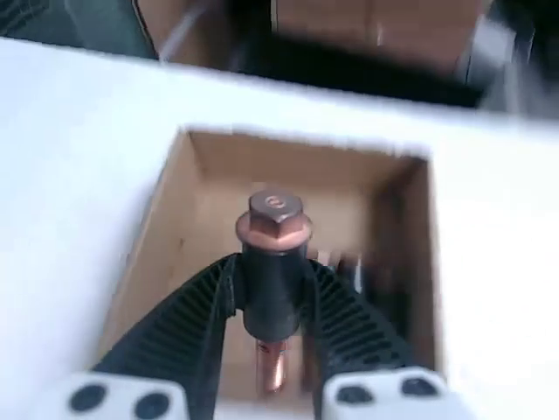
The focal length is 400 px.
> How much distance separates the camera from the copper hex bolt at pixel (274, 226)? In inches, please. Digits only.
4.4
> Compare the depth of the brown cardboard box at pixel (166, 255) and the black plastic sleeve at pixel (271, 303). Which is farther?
brown cardboard box
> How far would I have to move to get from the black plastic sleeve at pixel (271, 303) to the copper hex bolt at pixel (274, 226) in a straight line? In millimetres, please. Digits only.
26
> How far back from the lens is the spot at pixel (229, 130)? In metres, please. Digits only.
0.234
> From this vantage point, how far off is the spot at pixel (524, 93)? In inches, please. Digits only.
43.1
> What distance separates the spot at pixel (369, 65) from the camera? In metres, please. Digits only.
0.857
